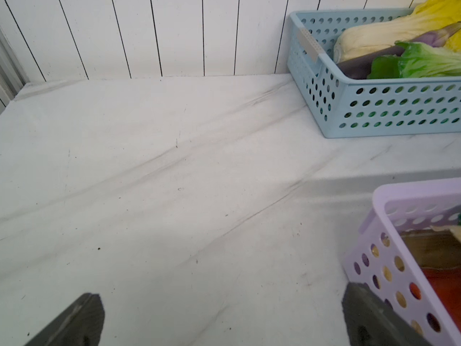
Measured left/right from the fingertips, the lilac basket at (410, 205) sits thirteen centimetres to the right.
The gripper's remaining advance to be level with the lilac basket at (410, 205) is seven centimetres.
